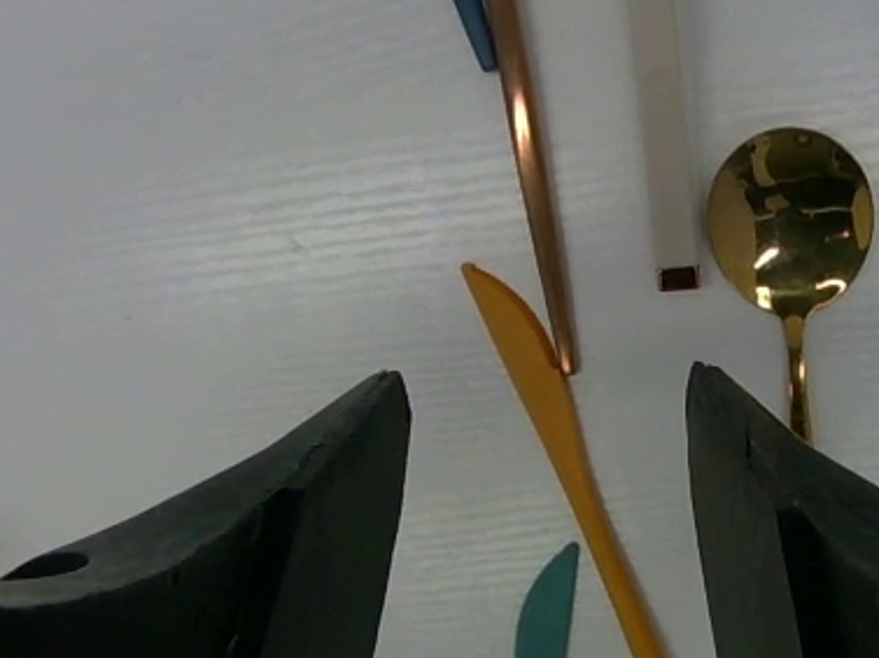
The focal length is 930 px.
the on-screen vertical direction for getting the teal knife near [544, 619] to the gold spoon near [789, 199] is up
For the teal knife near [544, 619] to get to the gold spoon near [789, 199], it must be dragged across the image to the right.
